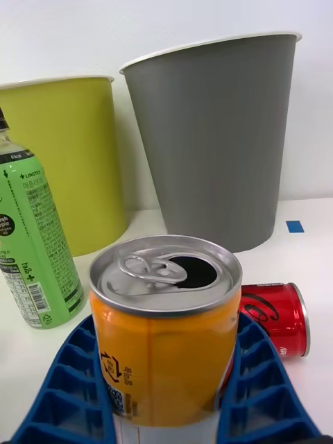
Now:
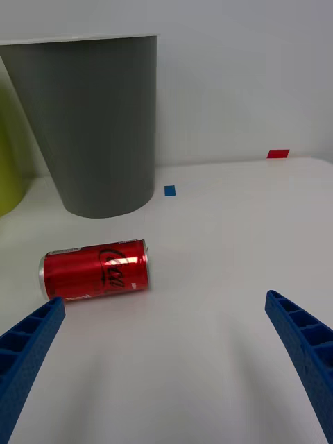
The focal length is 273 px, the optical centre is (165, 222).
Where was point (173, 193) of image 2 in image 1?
[301, 230]
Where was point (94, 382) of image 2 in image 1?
out of view
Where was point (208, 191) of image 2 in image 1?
out of view
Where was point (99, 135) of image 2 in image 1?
[224, 155]
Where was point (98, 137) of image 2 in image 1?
[222, 156]
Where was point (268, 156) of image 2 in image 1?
out of view
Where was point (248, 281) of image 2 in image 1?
out of view
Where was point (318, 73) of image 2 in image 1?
out of view
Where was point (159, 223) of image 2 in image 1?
[290, 265]
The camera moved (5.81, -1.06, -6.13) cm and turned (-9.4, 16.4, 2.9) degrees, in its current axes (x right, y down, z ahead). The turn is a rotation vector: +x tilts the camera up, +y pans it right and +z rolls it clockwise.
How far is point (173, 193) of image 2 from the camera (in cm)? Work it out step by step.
Match in image 1: (301, 230)
Lens distortion: small
With the camera's turn undone = (301, 230) rotated by (9.4, -16.4, -2.9) degrees = (213, 182)
Shift in x = 213 - 173 = 40 px
Pixels from centre = 213 - 165 = 48 px
Depth = (focal length × move right - pixels from centre × move ahead) / shift = (273 × 5.81 - 48 × (-6.13)) / 40 = (1586.13 - (-294.24)) / 40 = 1880.37 / 40 = 47.0 cm
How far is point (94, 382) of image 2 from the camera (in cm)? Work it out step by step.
Match in image 1: out of view, so can't triangulate
Depth by eye ≈ 21.7 cm
